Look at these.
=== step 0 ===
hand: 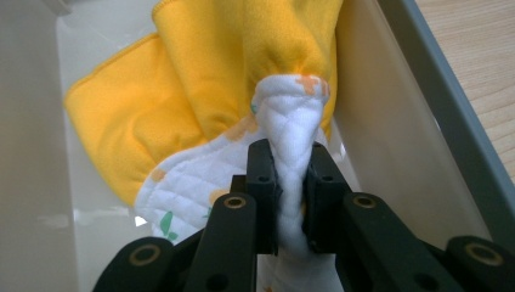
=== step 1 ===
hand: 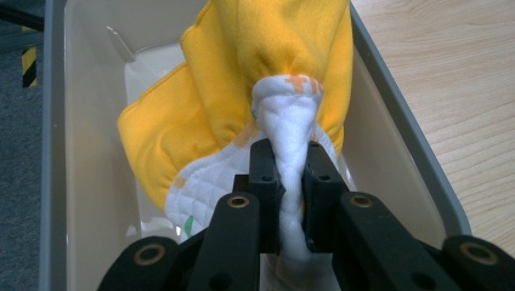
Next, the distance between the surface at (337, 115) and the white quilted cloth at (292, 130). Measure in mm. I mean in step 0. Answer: 92 millimetres
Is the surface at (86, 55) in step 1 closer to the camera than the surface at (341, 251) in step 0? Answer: no
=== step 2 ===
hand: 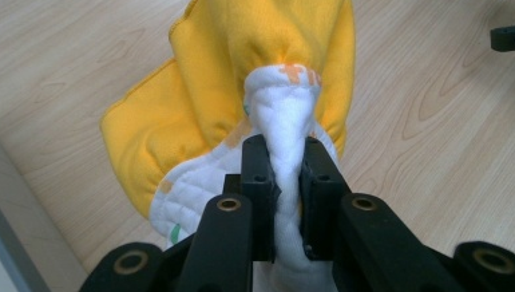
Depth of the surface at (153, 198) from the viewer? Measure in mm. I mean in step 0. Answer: 123 millimetres
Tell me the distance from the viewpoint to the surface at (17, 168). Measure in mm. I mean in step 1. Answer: 824 millimetres
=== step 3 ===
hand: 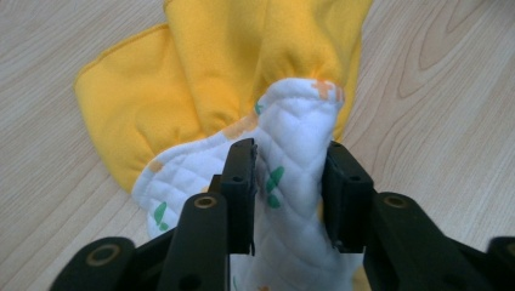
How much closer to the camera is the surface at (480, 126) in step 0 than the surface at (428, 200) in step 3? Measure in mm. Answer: 78 millimetres
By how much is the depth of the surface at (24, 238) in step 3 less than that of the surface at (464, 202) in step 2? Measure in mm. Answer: 104 millimetres
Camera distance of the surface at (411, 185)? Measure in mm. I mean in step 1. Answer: 147 millimetres
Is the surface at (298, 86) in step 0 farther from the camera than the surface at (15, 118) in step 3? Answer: no
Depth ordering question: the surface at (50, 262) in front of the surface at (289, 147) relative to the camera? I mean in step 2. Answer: no
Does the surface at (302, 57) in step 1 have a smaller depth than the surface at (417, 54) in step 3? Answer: yes
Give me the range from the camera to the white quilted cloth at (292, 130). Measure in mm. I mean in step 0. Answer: 90 millimetres
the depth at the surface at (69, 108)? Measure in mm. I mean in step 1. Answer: 159 millimetres
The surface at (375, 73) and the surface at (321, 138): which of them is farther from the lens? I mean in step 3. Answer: the surface at (375, 73)
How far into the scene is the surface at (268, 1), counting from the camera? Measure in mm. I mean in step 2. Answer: 96 millimetres
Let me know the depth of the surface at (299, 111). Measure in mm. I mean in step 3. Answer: 92 millimetres
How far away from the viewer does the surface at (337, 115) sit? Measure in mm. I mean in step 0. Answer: 172 millimetres
